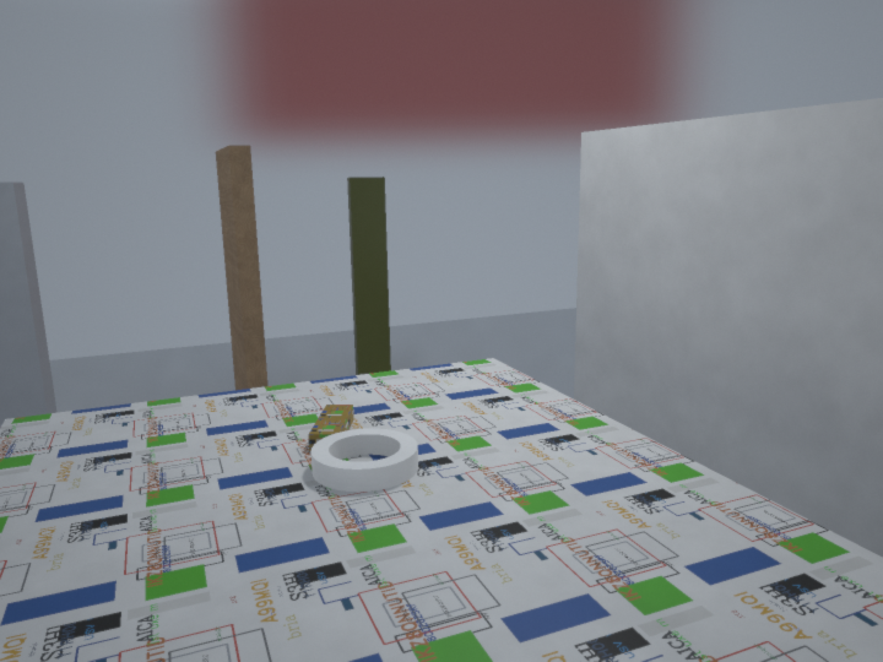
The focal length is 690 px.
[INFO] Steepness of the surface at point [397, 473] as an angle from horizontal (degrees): 90
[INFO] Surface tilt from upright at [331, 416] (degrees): 90
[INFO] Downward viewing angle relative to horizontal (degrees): 13
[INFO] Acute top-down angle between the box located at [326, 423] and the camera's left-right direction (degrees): 88
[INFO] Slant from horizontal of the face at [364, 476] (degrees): 89
